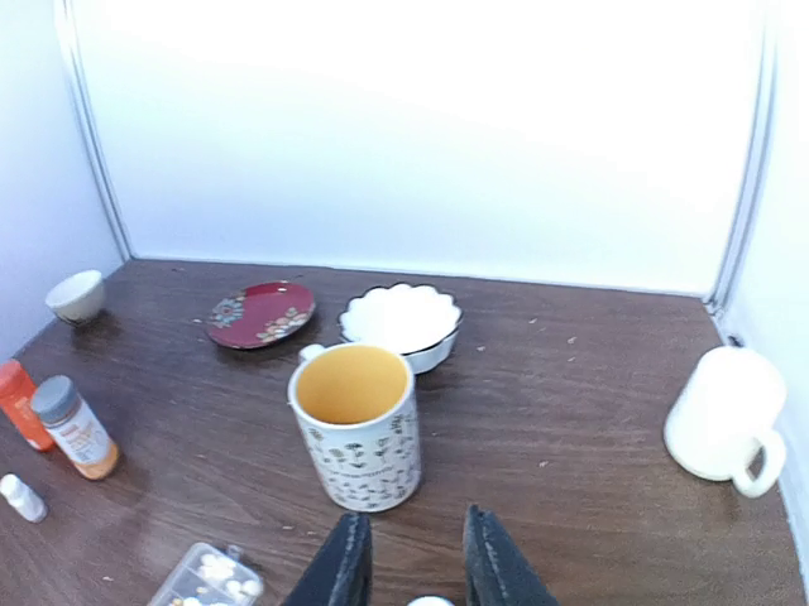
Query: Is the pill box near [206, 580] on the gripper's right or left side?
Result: left
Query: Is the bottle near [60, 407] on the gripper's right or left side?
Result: left
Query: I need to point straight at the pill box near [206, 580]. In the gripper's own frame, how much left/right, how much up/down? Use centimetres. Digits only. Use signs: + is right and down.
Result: (-16.4, 22.3)
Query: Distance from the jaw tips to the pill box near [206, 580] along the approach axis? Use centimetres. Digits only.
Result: 8.9
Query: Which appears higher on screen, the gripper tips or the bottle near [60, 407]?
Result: the bottle near [60, 407]
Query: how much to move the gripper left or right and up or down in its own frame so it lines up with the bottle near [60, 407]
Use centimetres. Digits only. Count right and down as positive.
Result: (-32.7, 12.3)
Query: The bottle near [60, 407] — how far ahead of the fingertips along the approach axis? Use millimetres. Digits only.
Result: 168
